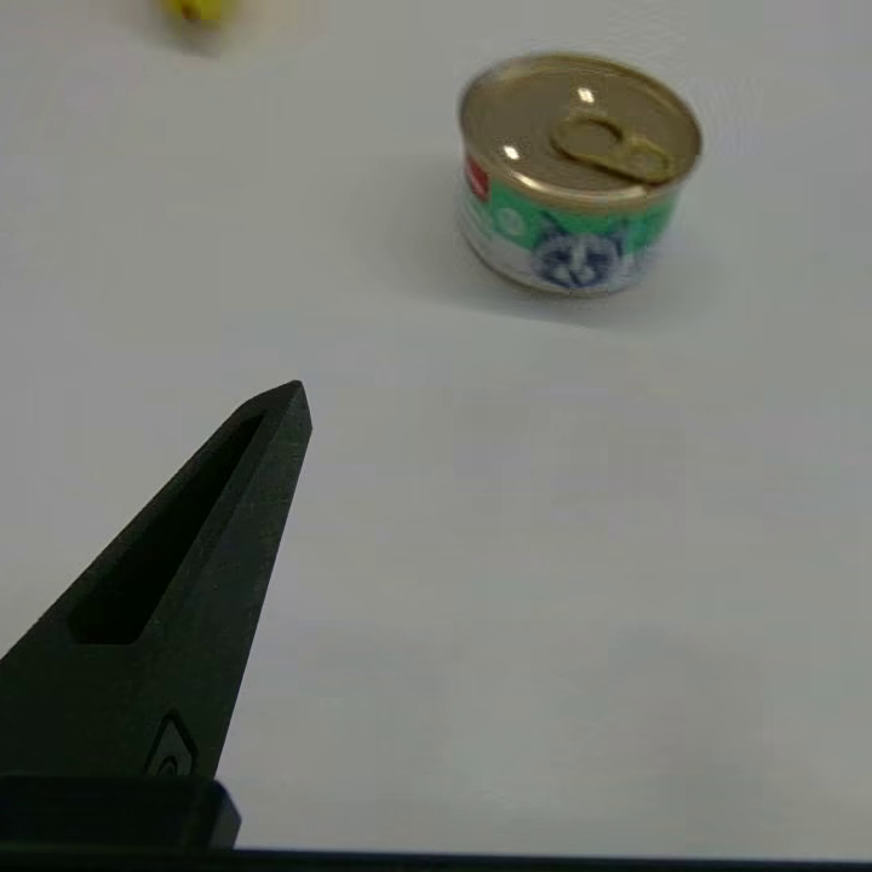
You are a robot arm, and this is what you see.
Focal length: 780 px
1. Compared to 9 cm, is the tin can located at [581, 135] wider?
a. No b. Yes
a.
